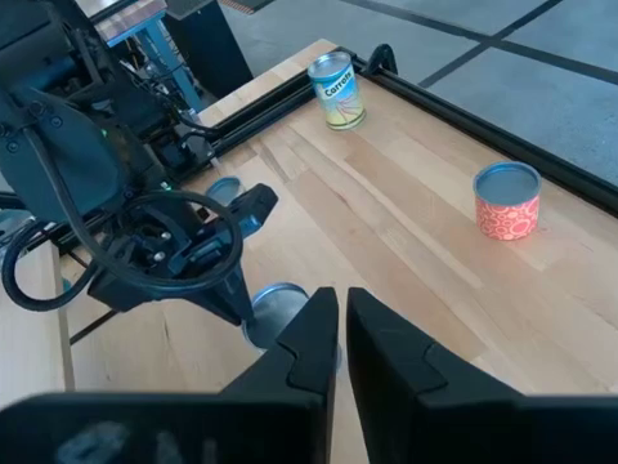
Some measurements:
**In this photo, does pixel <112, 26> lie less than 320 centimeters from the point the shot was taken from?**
Yes

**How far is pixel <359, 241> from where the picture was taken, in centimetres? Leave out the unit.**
51.9

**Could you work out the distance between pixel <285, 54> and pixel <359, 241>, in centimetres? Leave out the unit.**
275.2

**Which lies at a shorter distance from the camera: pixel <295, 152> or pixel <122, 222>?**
pixel <122, 222>

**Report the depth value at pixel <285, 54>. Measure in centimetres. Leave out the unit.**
294.4

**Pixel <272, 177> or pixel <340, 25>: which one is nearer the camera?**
pixel <272, 177>

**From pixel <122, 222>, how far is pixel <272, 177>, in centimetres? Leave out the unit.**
37.6

